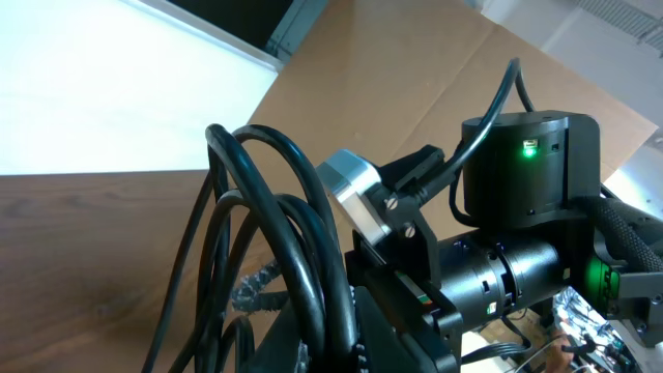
In this photo, of the point at (5, 206) and the point at (359, 90), the more distant one is the point at (359, 90).
Judging by eye, the point at (532, 183) is 7.3 inches from the camera.
From the viewpoint of this photo, the point at (117, 66) is 23.5 inches away.
The vector from the point at (113, 289) to the point at (5, 206) has a length of 8.4 inches.
